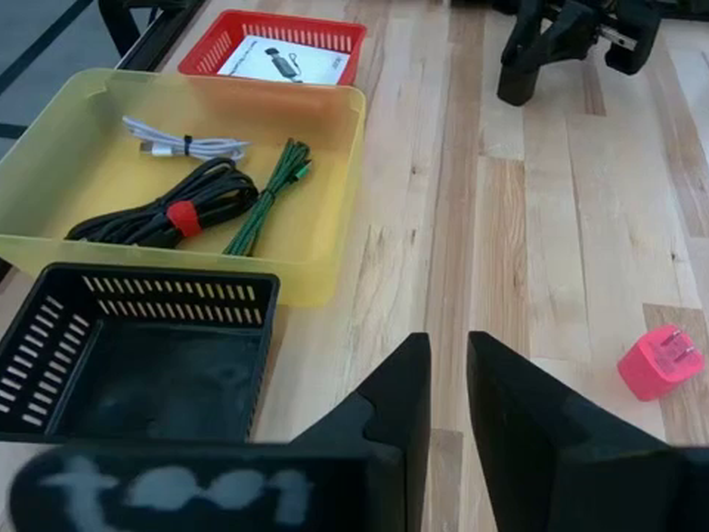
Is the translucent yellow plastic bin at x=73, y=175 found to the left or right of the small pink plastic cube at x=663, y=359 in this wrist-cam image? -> left
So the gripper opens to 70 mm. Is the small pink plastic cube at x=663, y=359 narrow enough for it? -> yes
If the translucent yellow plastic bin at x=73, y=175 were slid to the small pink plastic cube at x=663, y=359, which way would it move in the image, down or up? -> down
